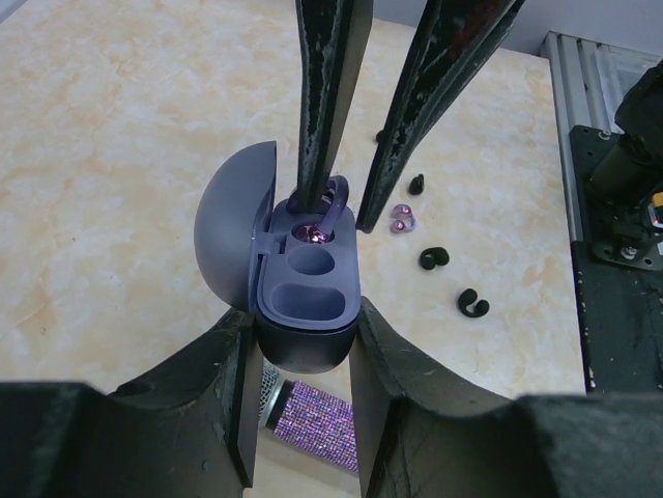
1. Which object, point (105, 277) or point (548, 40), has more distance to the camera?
point (548, 40)
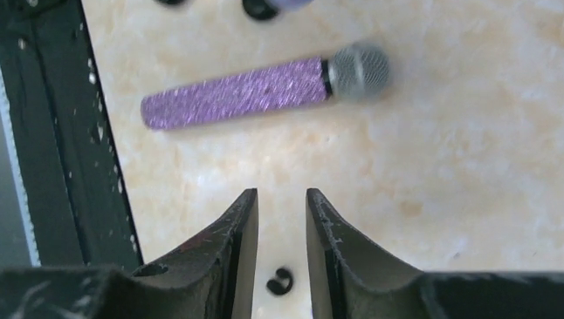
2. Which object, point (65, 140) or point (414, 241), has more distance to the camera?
point (65, 140)
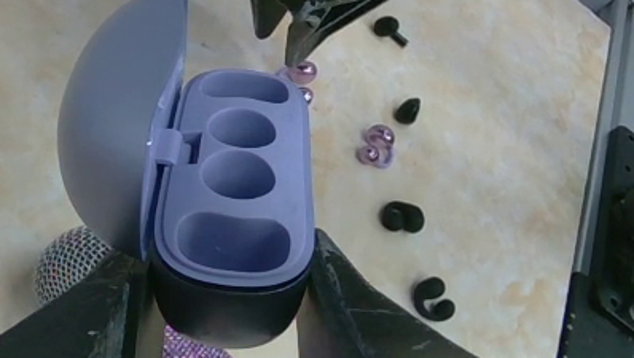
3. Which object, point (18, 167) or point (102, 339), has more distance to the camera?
point (18, 167)
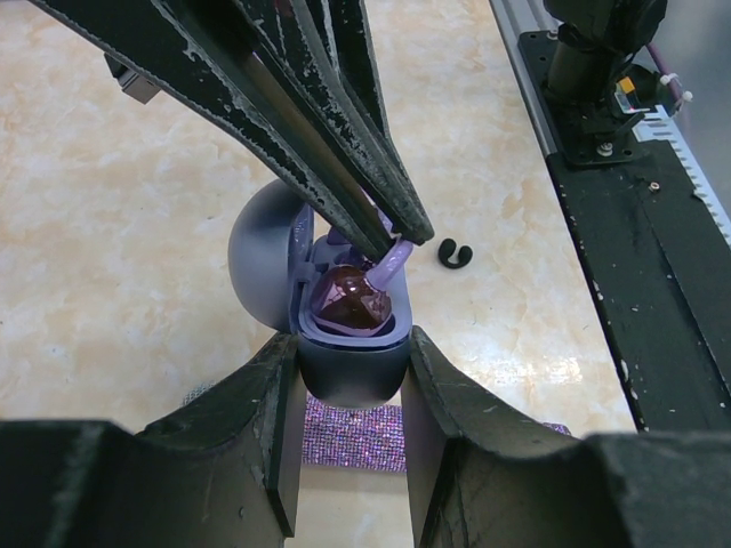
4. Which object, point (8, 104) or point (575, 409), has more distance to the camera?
point (8, 104)
